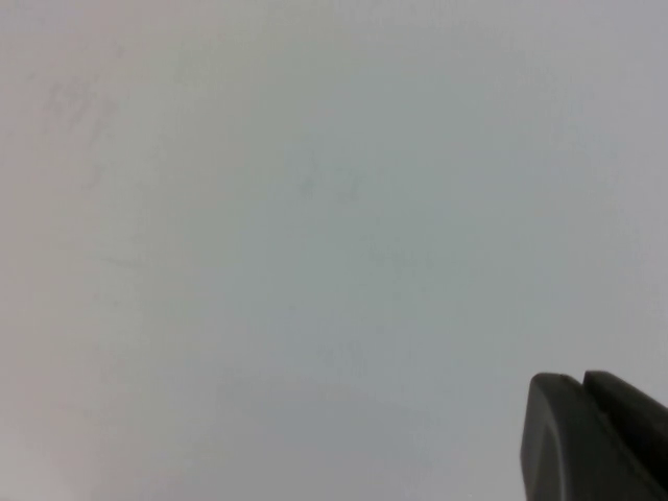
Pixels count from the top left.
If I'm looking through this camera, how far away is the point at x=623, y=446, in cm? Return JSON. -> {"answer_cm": 8.5}
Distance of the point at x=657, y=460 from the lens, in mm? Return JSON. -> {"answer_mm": 86}
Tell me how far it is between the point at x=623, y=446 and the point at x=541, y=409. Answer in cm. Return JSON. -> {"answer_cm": 1.9}
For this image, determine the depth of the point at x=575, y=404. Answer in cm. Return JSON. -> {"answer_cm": 9.6}
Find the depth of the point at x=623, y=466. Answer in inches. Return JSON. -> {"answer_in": 3.1}
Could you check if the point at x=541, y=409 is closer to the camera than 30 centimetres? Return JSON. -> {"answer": true}
